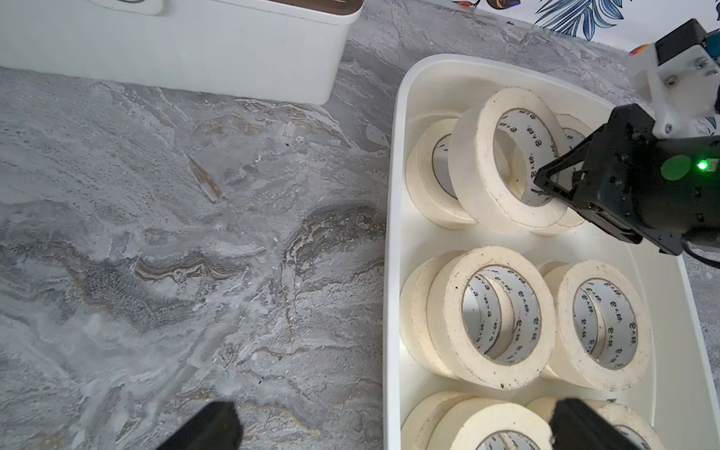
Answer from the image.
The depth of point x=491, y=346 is 31.4 cm.
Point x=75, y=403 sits 27.5 cm from the camera.
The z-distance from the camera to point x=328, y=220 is 35.8 cm.
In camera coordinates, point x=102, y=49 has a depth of 30.8 cm.
